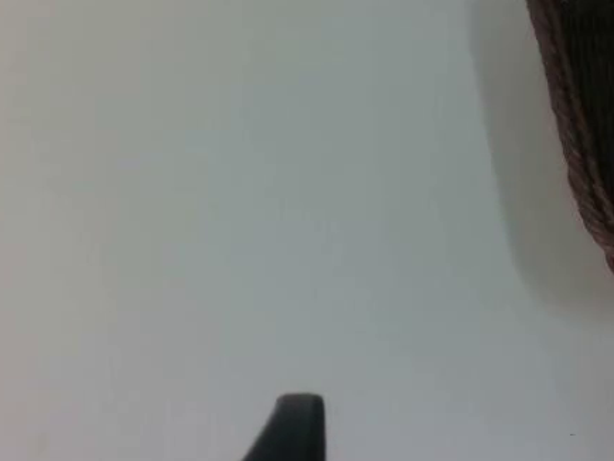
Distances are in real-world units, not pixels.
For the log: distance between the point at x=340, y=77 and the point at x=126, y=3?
~0.186 m.

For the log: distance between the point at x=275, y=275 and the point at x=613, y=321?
~0.185 m.

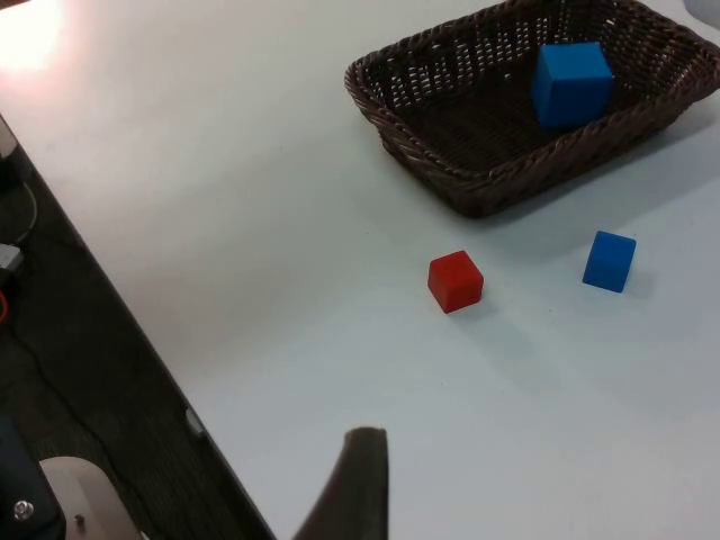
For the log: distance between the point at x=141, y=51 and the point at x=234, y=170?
~0.237 m.

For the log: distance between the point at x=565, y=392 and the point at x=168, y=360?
~0.267 m.

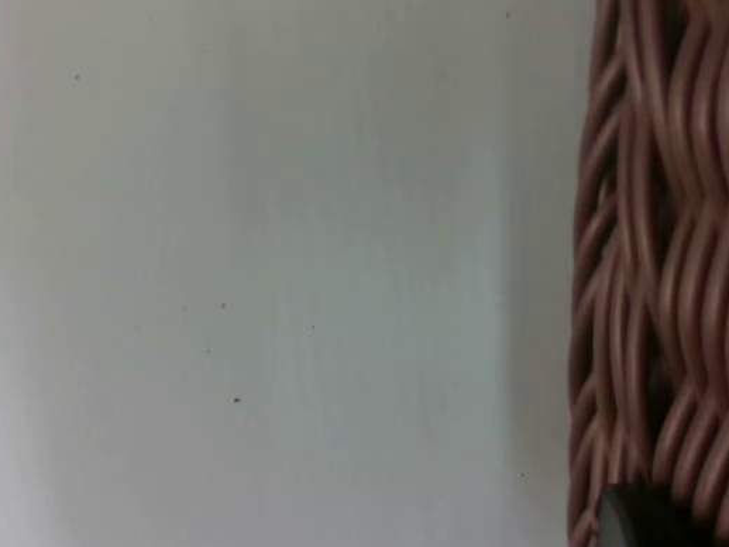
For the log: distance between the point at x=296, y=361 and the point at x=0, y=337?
~0.073 m.

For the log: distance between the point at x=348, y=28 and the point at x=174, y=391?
~0.101 m.

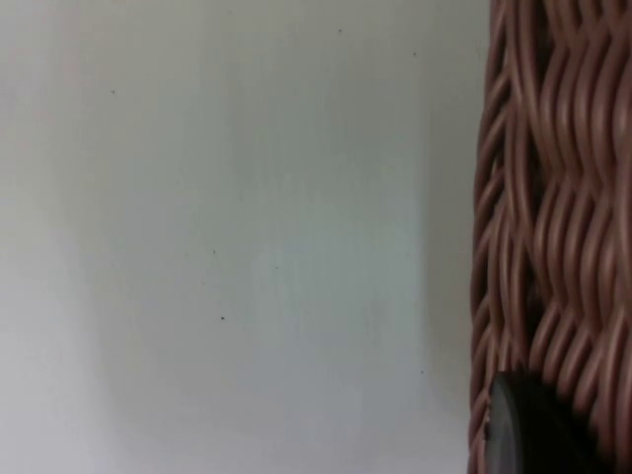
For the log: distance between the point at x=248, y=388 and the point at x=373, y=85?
~0.126 m.

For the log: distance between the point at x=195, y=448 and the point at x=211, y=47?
~0.148 m.

